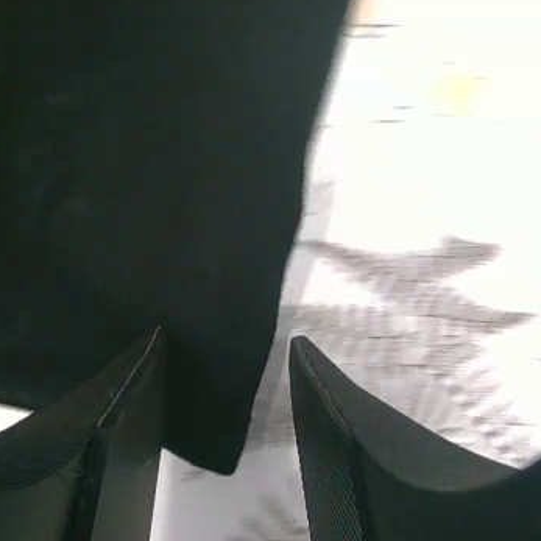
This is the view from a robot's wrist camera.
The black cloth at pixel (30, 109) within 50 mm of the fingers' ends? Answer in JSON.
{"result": false}

